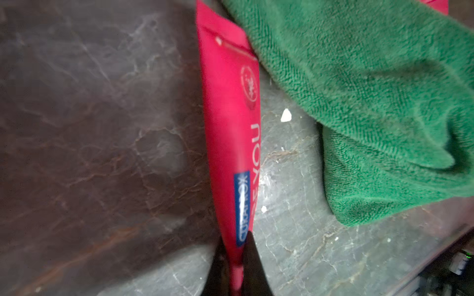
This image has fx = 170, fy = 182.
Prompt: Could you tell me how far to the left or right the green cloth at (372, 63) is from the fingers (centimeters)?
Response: right 7.7

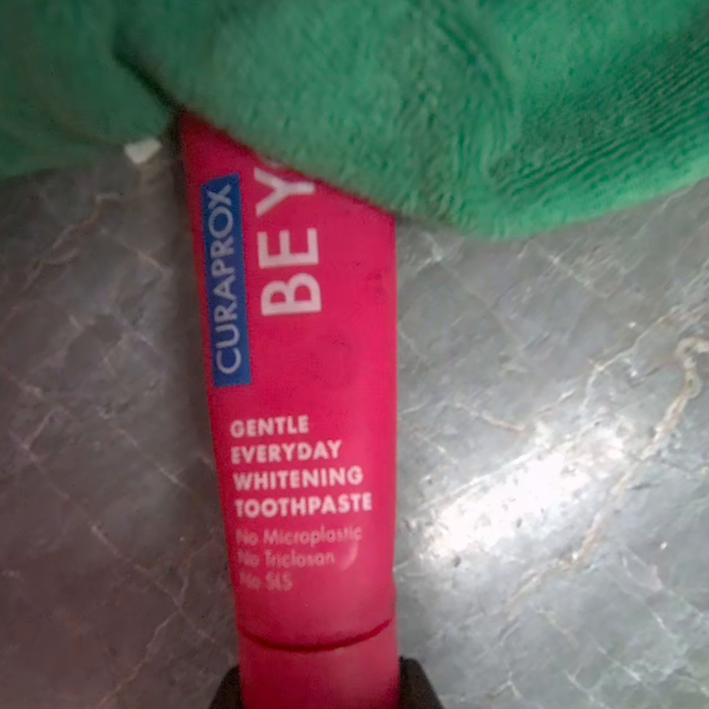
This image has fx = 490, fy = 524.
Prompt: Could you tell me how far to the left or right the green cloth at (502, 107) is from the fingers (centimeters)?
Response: right 3.1

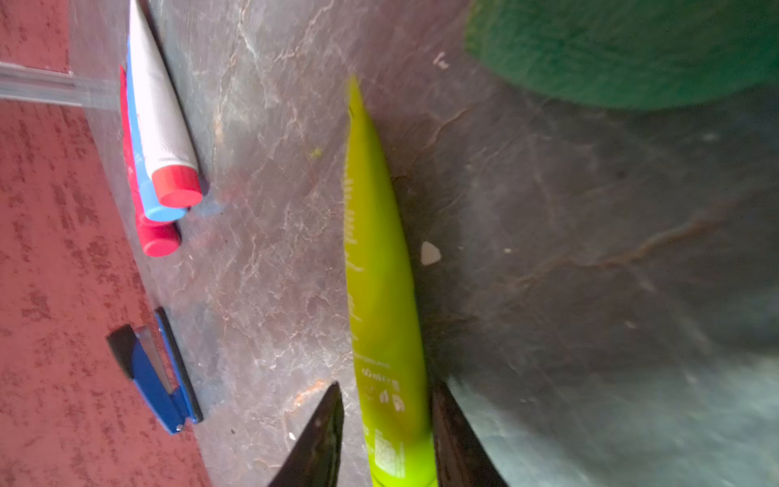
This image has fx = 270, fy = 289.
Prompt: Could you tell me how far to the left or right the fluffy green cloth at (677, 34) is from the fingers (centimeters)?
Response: right 5.8

